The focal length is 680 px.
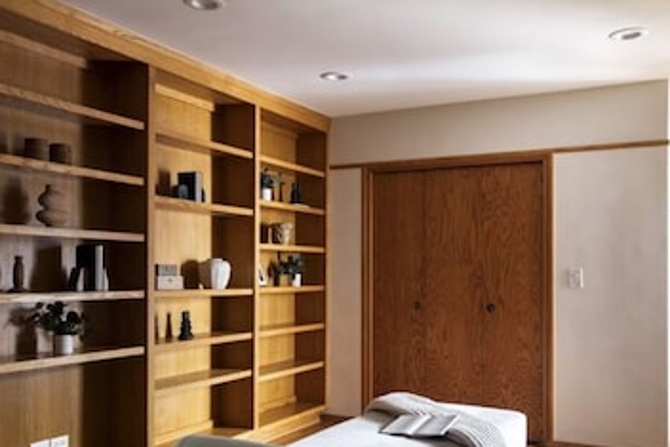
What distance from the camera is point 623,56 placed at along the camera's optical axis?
3.93 m

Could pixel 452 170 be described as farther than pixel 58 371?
Yes

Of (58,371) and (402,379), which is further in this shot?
(402,379)

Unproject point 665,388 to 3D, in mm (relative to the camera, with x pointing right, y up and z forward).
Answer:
(2094, -1052, 4217)

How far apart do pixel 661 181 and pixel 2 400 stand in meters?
4.02

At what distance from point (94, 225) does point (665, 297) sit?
138 inches

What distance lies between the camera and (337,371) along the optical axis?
17.7 feet

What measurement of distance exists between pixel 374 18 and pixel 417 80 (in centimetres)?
114

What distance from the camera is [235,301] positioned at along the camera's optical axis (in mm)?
4734

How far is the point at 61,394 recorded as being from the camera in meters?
3.61

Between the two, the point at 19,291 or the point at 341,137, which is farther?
the point at 341,137

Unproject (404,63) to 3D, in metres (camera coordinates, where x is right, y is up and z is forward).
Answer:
(0.41, 0.94, 4.09)

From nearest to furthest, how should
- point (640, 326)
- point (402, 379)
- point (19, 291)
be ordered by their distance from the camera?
1. point (19, 291)
2. point (640, 326)
3. point (402, 379)

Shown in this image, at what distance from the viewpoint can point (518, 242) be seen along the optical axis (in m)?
4.82

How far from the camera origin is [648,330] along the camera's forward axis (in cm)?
432

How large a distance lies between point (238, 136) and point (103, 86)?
1066mm

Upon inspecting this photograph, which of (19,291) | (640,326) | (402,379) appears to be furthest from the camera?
(402,379)

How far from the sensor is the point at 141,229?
3.75 meters

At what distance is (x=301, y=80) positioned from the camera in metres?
4.52

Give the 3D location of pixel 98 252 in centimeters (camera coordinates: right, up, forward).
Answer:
(-123, -15, 355)

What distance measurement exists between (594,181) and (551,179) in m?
0.28

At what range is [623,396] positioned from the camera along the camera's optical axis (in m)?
4.36

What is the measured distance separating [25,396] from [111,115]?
1511 mm
